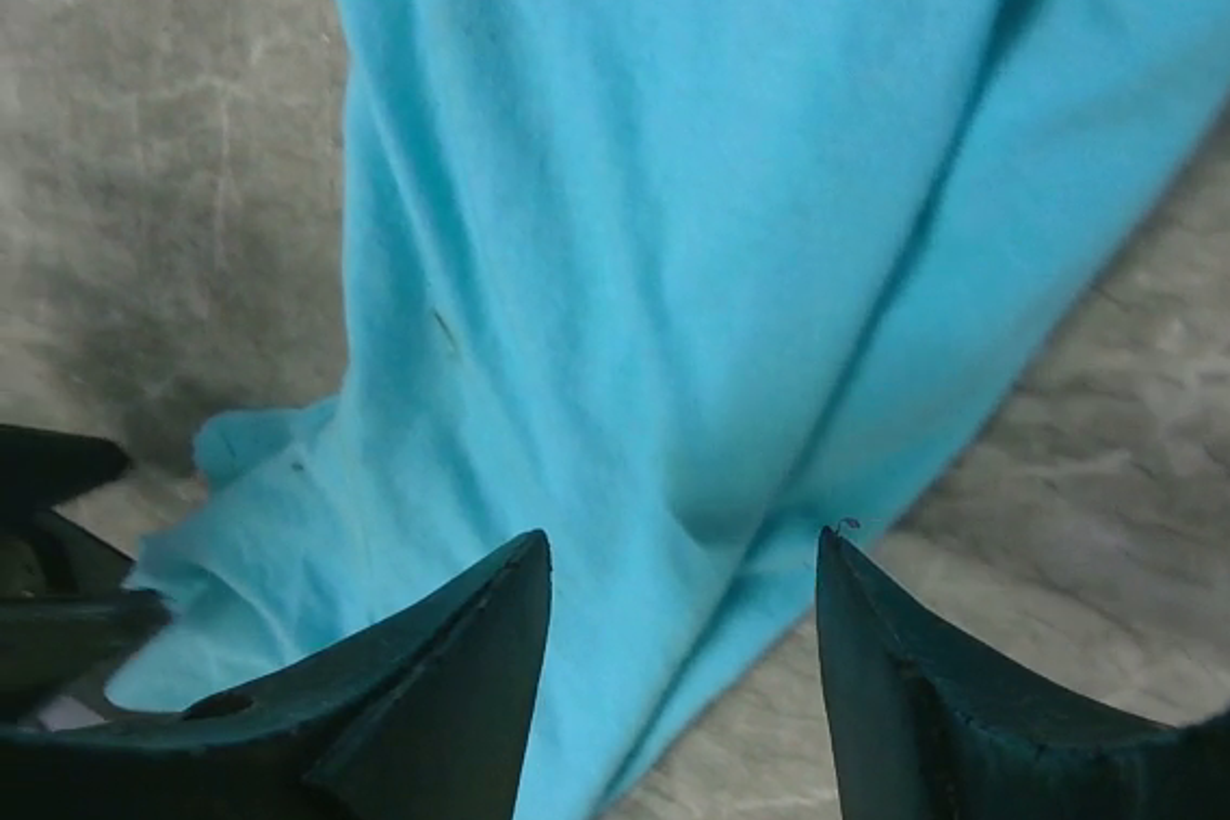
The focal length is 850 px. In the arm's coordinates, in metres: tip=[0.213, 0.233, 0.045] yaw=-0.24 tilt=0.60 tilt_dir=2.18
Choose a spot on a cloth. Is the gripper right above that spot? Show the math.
Cloth: at (724, 215)
Where the gripper would land: (730, 500)
Gap right in the image ≈ -0.003 m
Gap up in the image ≈ 0.054 m
Image right, in the arm's axes = (cos(yaw), sin(yaw)) = (cos(-0.24), sin(-0.24)) = (0.971, -0.238)
Image up, in the arm's axes = (-sin(yaw), cos(yaw)) = (0.238, 0.971)
Move = gap right · image right + gap up · image up = -0.003 · (0.971, -0.238) + 0.054 · (0.238, 0.971) = (0.010, 0.053) m
Goal = tip + move = (0.213, 0.233) + (0.010, 0.053) = (0.223, 0.286) m
Distance to move = √(0.010² + 0.053²) = 0.054 m
Lined up (within 0.02 m)? 0.054 ≥ 0.02, so no
